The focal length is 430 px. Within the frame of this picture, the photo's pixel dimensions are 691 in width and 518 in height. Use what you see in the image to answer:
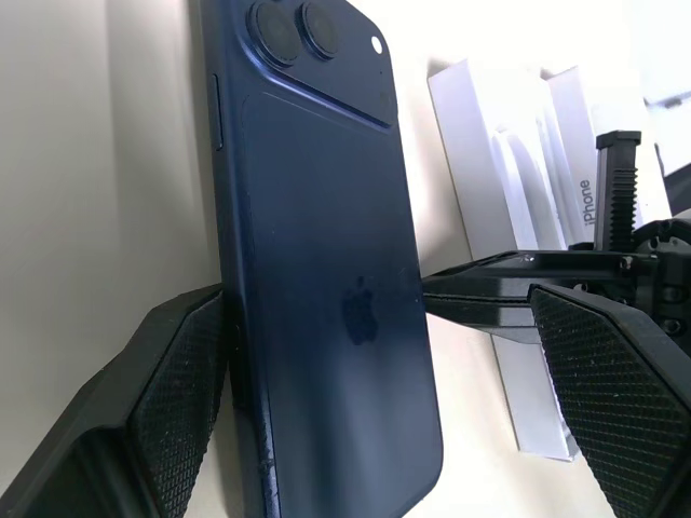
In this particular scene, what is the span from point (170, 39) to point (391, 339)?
10.2cm

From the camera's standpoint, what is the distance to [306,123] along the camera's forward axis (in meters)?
0.11

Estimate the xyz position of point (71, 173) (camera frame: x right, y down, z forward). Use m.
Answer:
(-0.057, -0.018, 0.087)

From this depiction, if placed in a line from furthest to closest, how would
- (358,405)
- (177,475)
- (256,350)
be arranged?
(358,405), (256,350), (177,475)

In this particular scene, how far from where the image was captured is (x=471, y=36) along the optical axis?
0.775ft

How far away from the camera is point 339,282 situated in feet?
0.37

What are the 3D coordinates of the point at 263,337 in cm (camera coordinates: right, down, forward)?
(-1.7, 1.6, 9.0)

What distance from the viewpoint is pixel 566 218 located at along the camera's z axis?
0.909 ft

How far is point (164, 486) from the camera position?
0.06 metres

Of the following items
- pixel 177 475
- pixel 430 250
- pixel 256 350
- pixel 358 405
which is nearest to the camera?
pixel 177 475

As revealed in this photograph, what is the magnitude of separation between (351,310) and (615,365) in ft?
0.21

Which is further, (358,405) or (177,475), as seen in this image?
(358,405)

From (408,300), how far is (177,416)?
0.279 feet

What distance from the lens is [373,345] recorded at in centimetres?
12.2

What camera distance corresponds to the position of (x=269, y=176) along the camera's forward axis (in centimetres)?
9.8

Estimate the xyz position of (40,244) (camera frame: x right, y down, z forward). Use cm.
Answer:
(-5.9, -0.3, 8.1)

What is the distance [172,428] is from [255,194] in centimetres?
5.0

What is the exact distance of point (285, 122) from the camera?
0.347 ft

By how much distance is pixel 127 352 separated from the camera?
0.214 feet

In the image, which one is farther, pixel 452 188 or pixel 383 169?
pixel 452 188

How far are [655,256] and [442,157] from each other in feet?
0.31

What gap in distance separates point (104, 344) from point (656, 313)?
169mm

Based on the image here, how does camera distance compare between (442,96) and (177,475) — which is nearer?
(177,475)
